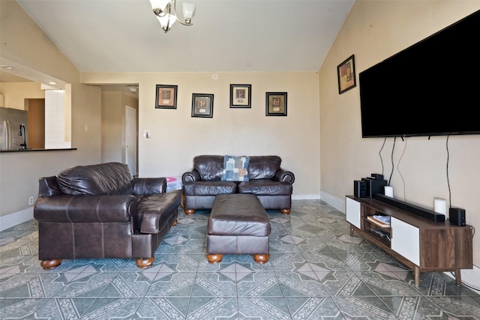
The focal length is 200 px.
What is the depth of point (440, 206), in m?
1.67
